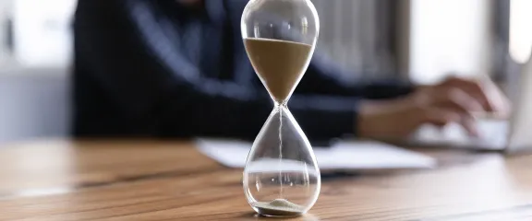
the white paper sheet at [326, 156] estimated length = 1.0 feet
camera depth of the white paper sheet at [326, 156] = 4.1 feet
